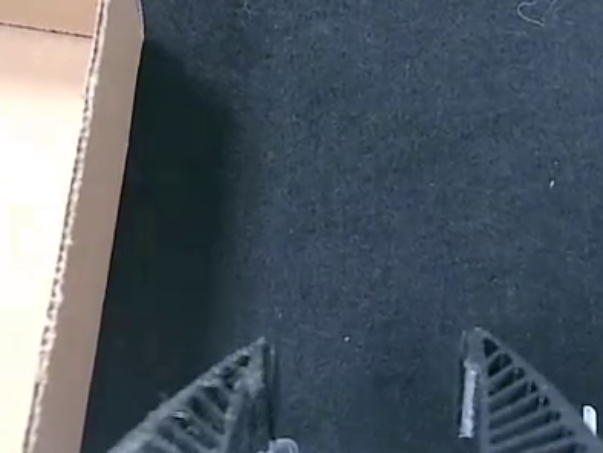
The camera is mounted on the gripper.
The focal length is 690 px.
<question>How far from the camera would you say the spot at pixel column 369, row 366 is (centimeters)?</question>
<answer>around 18.0 cm</answer>
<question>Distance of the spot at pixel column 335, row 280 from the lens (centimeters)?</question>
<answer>around 18.8 cm</answer>
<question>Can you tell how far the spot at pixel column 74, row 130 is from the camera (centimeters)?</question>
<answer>around 19.6 cm</answer>
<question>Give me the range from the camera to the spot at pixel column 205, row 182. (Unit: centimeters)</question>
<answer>around 19.5 cm</answer>
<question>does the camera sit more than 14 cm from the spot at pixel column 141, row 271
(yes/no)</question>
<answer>yes</answer>
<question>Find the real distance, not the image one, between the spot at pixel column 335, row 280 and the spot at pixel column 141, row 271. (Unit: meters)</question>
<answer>around 0.051 m</answer>
